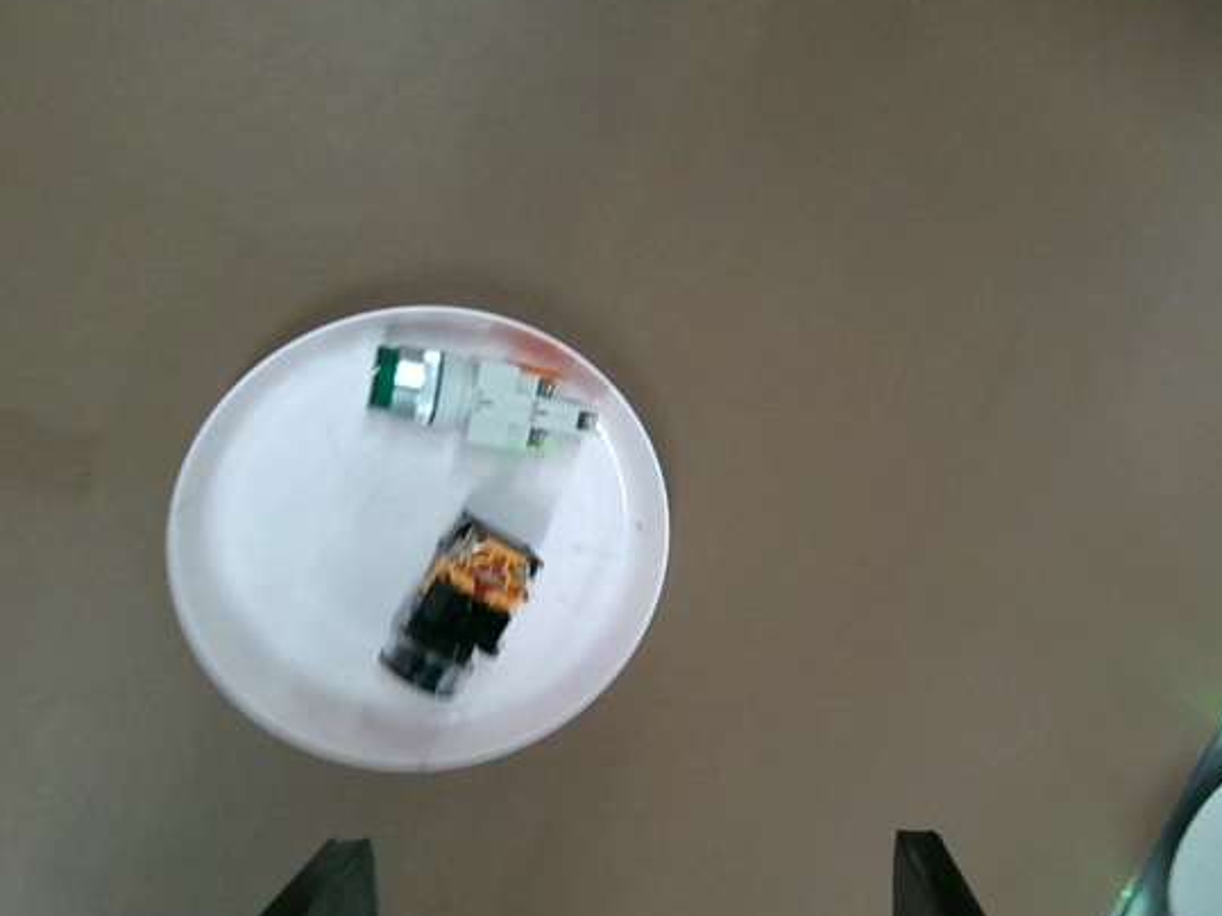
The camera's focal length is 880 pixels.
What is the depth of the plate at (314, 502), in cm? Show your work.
Real size ≈ 18.9 cm
Edges: (168, 538), (667, 538)
Size in pixels = 667 − 168 = 499 px
Distance = focal length × real size / size in pixels = 880 × 18.9 / 499 = 33.3 cm
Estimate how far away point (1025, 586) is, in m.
0.48
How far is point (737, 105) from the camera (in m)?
0.36
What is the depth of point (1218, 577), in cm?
53.2
